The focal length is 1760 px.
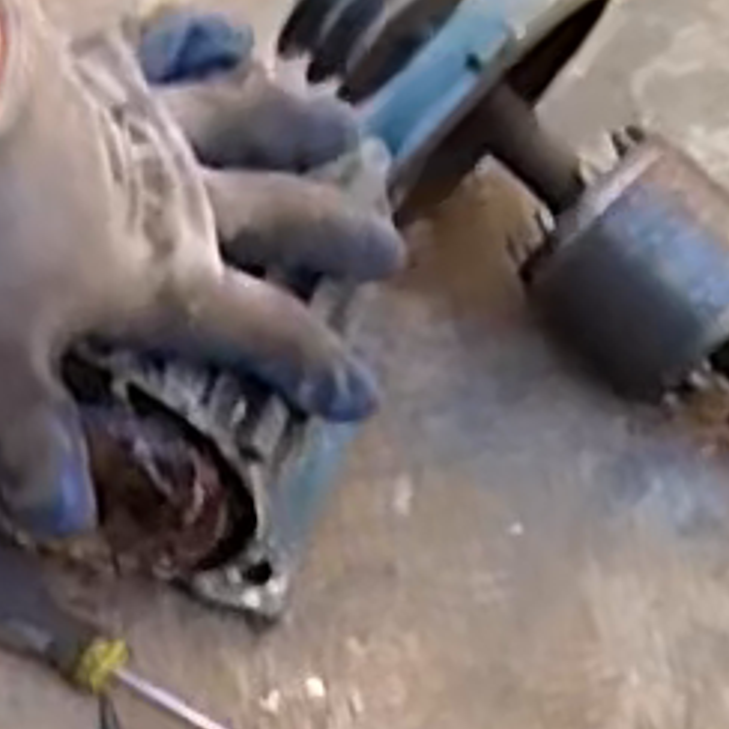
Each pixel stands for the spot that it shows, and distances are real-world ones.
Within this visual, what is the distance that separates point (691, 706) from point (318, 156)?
0.217 meters

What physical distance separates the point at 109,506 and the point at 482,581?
0.129 m

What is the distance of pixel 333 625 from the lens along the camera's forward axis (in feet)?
1.932

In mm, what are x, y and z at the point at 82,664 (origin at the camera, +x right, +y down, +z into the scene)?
(-91, 97, 563)

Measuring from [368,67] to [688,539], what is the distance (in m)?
0.196

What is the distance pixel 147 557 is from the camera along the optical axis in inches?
21.72

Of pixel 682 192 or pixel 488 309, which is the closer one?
pixel 682 192

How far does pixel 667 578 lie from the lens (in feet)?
1.960

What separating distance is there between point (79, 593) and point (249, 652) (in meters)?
0.061

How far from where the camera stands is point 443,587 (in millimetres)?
598

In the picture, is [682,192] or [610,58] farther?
[610,58]

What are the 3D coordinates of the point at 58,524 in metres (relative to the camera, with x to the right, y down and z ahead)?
(-0.083, 0.043, 0.475)

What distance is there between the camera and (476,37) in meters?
0.561

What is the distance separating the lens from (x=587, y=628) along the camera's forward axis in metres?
0.586

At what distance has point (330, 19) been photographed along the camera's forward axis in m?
0.608

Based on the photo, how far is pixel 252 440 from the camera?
1.621 feet

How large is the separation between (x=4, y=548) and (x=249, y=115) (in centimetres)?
17.8

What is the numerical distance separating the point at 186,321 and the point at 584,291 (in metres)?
0.173

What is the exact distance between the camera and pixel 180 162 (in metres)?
0.473

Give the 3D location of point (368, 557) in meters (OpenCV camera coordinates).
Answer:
(0.002, 0.066, 0.605)
